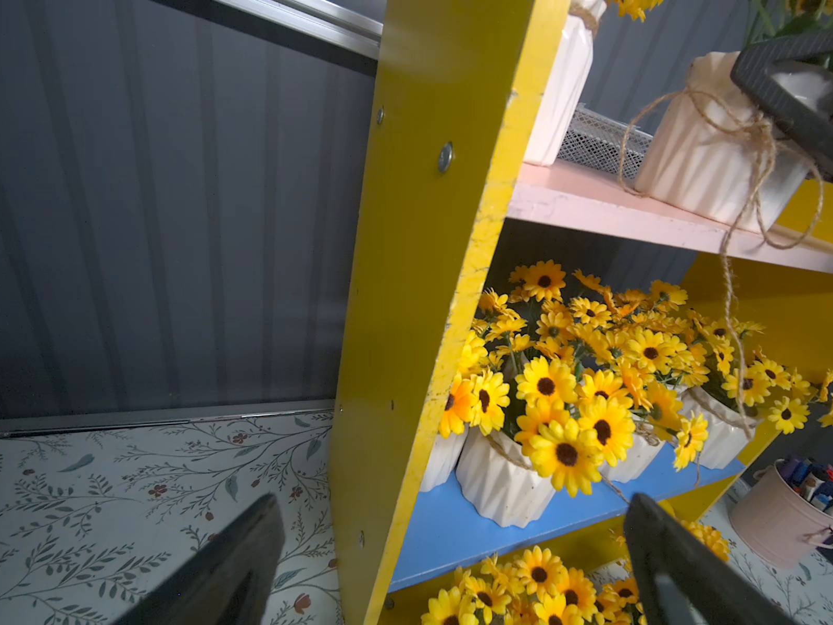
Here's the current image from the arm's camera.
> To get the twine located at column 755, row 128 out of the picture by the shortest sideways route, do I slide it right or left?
right
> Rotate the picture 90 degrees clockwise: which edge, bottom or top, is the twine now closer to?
bottom
